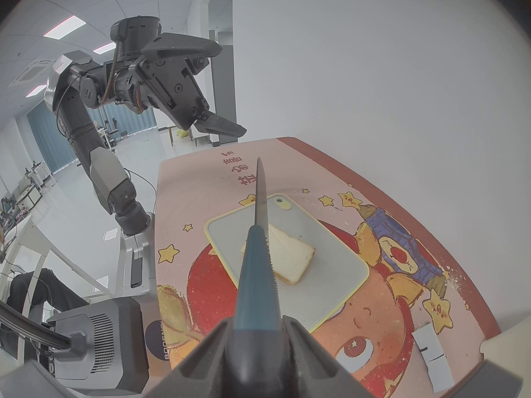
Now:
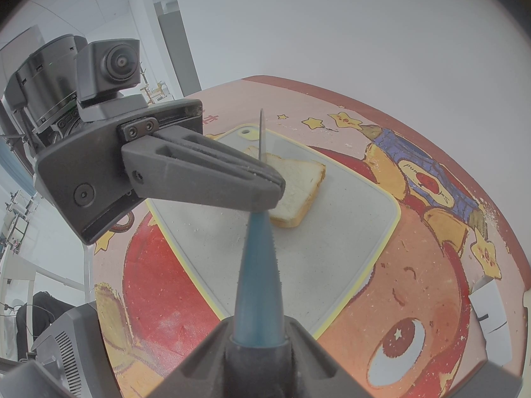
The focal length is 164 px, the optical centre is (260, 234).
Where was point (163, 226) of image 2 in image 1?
[221, 257]
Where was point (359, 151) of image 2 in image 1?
[353, 228]
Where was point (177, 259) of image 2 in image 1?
[231, 280]
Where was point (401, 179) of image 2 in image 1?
[378, 251]
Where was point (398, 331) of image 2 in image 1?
[354, 342]
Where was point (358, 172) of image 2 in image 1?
[347, 245]
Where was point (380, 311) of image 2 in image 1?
[344, 328]
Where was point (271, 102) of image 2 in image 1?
[299, 173]
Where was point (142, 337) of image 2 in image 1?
[200, 325]
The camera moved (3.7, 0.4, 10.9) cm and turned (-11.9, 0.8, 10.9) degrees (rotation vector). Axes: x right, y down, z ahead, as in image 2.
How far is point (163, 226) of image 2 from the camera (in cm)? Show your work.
Match in image 1: (221, 257)
Lens distortion: too large to triangulate
Depth by eye ≈ 15.6 cm
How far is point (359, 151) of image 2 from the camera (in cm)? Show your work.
Match in image 1: (353, 228)
Lens distortion: too large to triangulate
Depth by eye ≈ 19.0 cm
